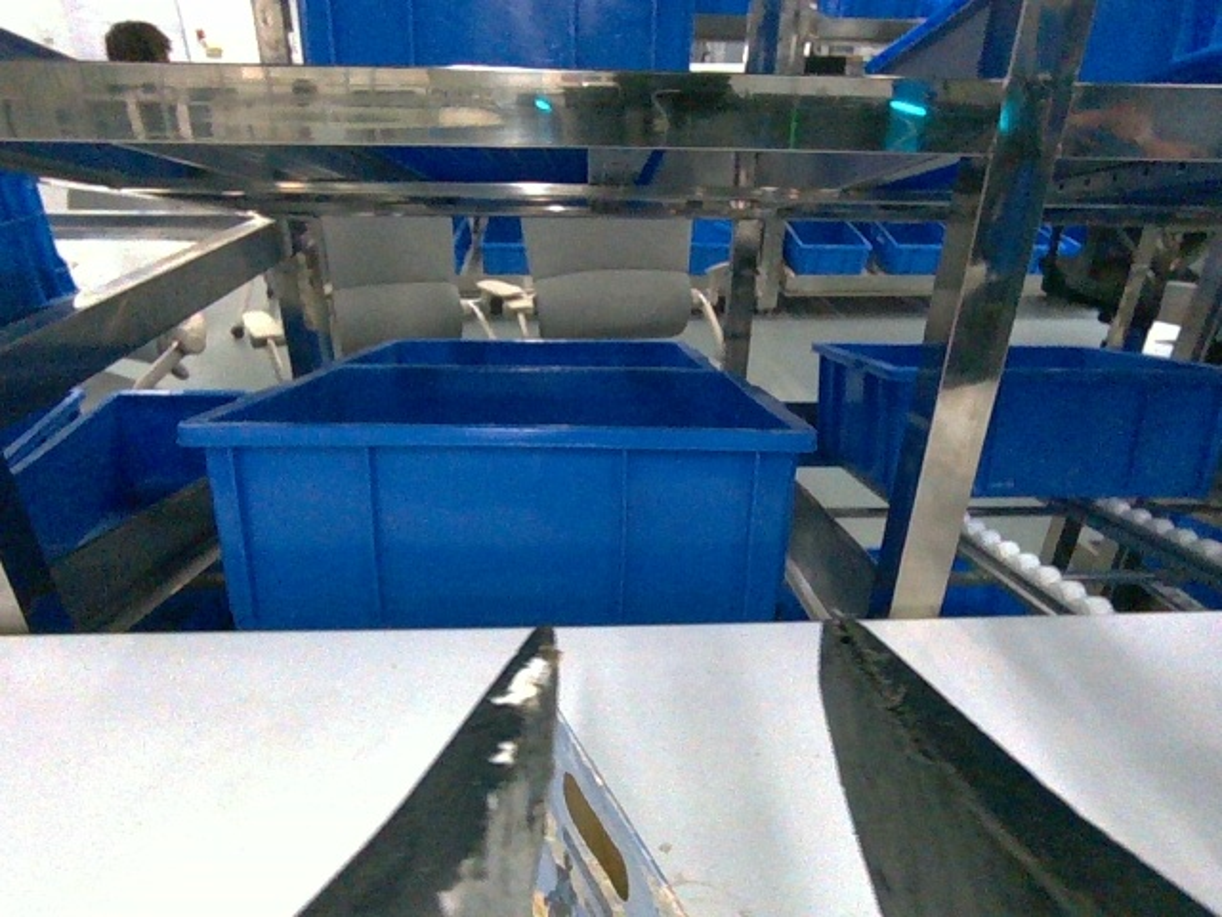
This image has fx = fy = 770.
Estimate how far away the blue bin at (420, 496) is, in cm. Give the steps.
True size ~ 43.1 cm
Edges: (214, 496), (791, 496)
Size in the image = 791 - 214 = 577 px
Depth = focal length * true size / size in the image = 770 * 43.1 / 577 = 57.5 cm
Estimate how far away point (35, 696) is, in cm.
47.1
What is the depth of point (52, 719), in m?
0.456
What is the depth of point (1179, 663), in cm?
52.0
